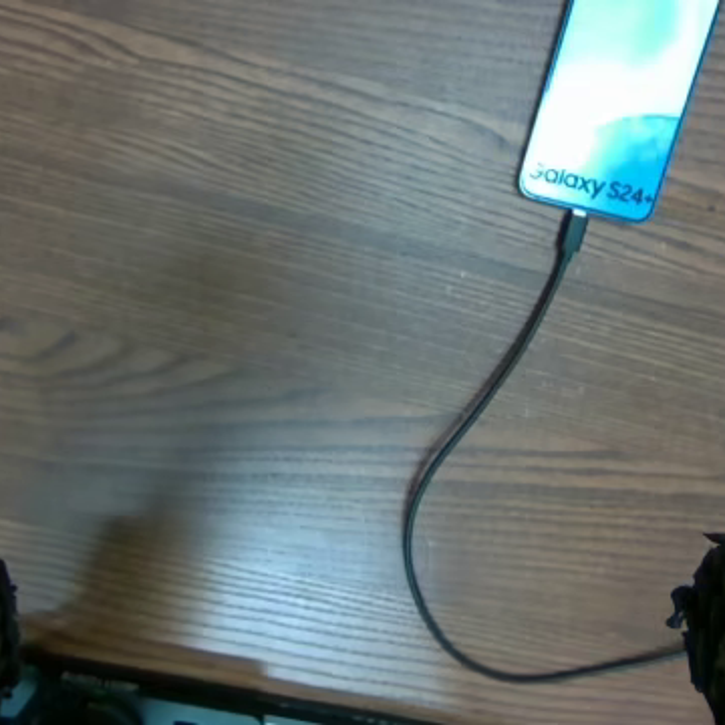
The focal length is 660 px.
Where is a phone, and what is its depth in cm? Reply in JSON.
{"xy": [635, 41], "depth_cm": 33.1}
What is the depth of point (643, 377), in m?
0.378
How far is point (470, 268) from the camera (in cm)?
36.2
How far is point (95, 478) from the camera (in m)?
0.383
